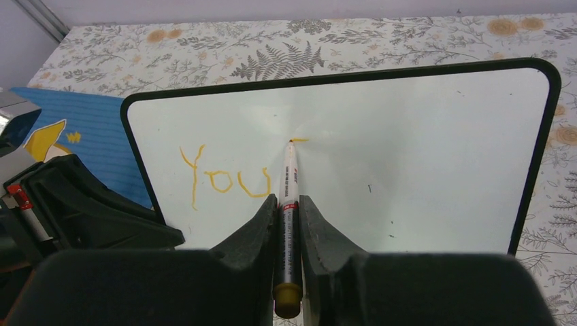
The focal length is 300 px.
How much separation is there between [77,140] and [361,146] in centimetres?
46.9

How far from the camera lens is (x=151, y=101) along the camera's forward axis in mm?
220

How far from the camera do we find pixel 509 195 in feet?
0.72

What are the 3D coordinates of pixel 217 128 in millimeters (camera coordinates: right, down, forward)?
(-56, -29, 224)

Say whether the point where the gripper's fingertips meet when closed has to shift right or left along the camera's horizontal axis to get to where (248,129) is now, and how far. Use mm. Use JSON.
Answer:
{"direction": "left", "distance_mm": 32}

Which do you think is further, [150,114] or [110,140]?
[110,140]

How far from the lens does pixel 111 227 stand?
248 millimetres

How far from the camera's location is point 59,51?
621 mm

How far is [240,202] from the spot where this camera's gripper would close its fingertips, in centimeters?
11.0

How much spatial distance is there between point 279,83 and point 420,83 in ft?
0.31

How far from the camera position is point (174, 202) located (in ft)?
0.85

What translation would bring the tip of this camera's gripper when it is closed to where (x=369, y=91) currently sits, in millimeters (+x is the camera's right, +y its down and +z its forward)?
(54, -70, 51)

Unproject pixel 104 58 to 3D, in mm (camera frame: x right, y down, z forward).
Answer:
(-372, -216, 580)

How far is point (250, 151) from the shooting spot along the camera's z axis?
22.9 cm

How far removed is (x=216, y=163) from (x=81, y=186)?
4.84 inches

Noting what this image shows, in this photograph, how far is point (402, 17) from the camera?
0.49m

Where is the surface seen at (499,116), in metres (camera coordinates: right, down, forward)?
(0.139, -0.034, 0.195)

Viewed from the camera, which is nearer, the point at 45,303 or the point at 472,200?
the point at 45,303

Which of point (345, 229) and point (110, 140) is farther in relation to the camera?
point (110, 140)

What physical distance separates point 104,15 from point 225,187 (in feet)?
2.03

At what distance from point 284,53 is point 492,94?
0.37 meters

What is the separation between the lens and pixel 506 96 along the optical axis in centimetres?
19.0

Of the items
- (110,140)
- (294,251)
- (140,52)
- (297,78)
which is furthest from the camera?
(140,52)

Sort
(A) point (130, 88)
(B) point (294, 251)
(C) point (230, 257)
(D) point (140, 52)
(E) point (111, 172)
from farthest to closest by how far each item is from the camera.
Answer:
(D) point (140, 52)
(A) point (130, 88)
(E) point (111, 172)
(B) point (294, 251)
(C) point (230, 257)

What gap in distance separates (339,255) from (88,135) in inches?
20.70

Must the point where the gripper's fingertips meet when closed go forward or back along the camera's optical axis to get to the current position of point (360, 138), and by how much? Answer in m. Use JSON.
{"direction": "forward", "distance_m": 0.066}

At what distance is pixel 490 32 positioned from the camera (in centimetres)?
44.4
